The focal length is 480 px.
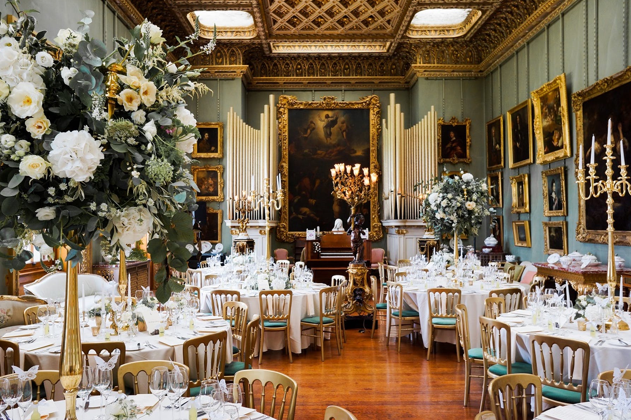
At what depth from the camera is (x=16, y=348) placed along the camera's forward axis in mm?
3314

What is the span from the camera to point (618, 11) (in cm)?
681

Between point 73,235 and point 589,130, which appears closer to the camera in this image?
point 73,235

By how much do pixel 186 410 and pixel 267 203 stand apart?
941 centimetres

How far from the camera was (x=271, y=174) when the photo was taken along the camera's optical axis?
39.4 ft

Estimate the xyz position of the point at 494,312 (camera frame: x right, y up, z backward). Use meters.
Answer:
(1.87, -1.07, -5.05)

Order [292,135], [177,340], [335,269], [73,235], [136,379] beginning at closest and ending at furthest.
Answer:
[73,235] → [136,379] → [177,340] → [335,269] → [292,135]

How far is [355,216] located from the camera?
7.67 metres

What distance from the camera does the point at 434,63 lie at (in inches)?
475

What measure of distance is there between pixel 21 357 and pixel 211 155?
873 cm

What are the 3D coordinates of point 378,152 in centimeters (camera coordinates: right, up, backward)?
(169, 155, -1302)

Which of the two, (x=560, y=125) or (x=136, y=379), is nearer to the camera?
(x=136, y=379)

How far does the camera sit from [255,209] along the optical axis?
11.6 meters

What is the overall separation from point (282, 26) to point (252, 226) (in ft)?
15.6

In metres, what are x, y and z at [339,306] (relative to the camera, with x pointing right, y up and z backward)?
(0.33, -1.37, -6.79)

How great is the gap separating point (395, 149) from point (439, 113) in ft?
4.71

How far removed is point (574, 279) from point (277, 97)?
9.06m

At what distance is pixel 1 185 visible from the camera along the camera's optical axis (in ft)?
4.36

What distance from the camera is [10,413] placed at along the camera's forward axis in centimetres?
204

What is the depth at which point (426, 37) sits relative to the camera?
11762mm

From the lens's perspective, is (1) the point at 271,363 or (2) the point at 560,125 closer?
(1) the point at 271,363

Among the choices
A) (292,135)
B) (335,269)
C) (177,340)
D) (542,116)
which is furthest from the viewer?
(292,135)

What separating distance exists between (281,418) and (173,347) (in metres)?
1.51
